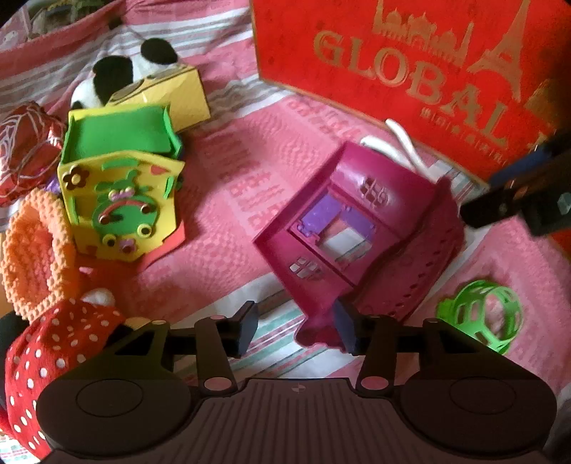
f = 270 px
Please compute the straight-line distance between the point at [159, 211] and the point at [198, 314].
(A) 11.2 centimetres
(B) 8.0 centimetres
(B)
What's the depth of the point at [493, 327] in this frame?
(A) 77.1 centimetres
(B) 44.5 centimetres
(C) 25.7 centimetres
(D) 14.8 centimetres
(D)
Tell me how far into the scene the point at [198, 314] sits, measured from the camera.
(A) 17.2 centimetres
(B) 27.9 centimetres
(A)
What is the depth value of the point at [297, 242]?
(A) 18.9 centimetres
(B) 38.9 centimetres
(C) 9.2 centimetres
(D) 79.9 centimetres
(A)
